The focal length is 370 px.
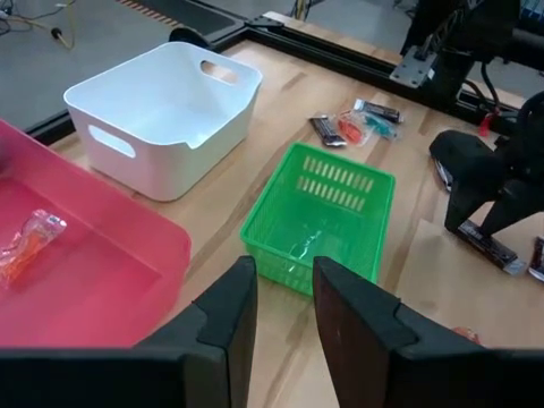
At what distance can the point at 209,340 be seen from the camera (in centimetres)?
5.9

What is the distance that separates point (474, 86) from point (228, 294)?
718 mm

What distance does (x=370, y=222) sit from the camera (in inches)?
14.59

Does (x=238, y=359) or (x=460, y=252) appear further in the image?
(x=460, y=252)

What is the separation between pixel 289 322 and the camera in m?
0.309

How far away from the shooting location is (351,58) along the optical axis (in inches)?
27.56

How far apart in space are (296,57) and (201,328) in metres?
0.692

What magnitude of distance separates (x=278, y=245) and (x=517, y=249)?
0.894ft

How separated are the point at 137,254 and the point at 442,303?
28.5 centimetres

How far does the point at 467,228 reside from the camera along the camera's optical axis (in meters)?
0.416

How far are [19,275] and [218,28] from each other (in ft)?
9.976

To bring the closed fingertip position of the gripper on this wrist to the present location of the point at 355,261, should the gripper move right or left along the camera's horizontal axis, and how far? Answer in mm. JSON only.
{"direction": "right", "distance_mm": 75}

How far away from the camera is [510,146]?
1.174 ft

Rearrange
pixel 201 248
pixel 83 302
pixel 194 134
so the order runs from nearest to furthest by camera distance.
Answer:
pixel 83 302
pixel 201 248
pixel 194 134

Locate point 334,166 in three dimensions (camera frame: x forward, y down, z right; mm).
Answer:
(393, -40, 66)

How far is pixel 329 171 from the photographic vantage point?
39.7 centimetres

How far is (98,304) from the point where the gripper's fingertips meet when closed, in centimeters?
23.9

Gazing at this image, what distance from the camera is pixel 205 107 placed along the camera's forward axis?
0.495m

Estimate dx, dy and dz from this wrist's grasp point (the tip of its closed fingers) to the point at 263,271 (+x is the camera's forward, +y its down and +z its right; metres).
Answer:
(0.214, 0.039, -0.012)

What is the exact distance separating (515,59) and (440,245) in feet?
2.174

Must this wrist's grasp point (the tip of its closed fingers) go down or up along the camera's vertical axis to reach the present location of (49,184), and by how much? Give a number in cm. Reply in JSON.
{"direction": "up", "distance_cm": 3.9}

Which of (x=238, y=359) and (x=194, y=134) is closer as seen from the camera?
(x=238, y=359)

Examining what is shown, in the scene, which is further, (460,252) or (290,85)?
(290,85)

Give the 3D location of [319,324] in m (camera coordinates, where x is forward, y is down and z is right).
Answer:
(0.100, 0.033, 0.013)

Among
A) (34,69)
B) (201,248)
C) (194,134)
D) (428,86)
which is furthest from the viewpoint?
(34,69)

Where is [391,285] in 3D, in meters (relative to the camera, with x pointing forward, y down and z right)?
(0.354, 0.077, 0.113)

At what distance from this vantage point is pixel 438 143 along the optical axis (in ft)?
1.175
